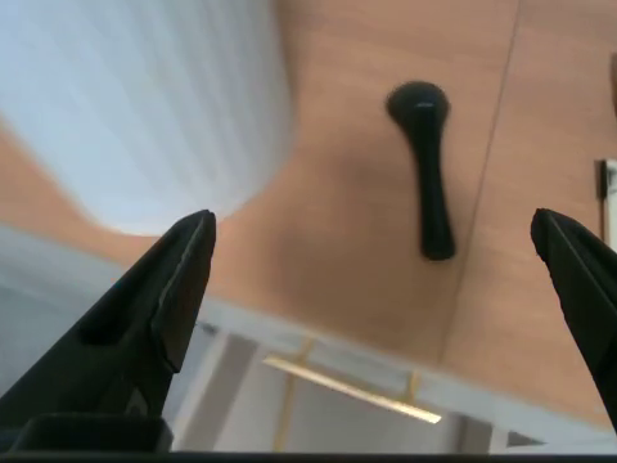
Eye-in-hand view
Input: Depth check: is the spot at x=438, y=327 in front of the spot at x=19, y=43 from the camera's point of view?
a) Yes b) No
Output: b
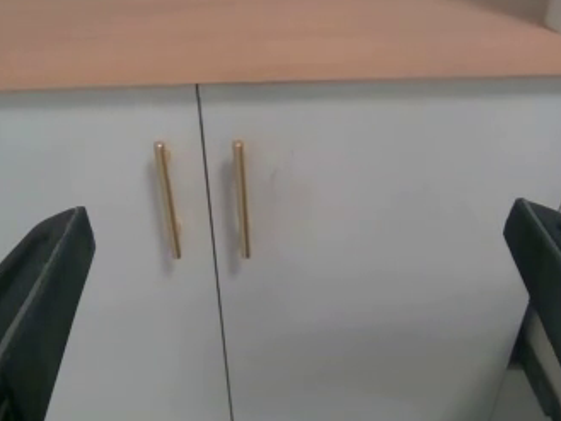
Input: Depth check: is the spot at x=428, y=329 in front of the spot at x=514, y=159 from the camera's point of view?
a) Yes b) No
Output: b
